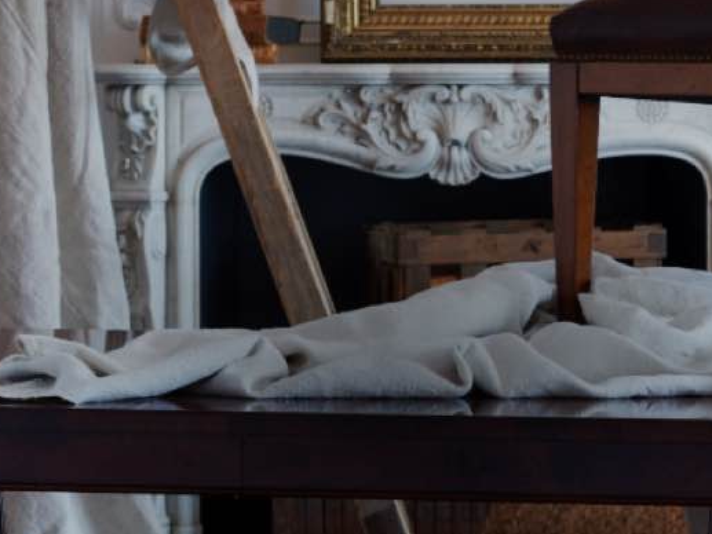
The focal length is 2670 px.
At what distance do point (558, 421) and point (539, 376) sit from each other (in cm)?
23

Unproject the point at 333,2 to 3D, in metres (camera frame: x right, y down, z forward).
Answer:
(-0.05, -0.57, 5.73)

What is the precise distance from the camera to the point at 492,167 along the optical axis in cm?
561

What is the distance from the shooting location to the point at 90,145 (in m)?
4.86

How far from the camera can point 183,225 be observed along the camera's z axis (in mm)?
5657

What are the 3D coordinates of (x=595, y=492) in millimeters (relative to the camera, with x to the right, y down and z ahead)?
(200, 187, 2215)

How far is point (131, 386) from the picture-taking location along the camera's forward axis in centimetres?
243

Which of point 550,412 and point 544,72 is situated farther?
point 544,72

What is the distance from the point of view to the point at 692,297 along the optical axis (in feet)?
9.61

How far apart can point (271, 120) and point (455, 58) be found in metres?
0.44

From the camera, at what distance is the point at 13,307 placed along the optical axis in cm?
459

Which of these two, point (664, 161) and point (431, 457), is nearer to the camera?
point (431, 457)

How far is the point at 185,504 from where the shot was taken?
5.72 metres

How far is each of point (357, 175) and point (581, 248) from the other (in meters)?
3.15

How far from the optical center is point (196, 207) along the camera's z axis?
18.6ft

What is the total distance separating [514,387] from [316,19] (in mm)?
3471

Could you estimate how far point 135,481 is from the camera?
235cm

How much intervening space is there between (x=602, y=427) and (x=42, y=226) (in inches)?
99.7

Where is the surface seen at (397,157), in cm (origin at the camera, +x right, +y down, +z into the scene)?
(9, -23, 560)

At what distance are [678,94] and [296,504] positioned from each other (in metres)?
2.76
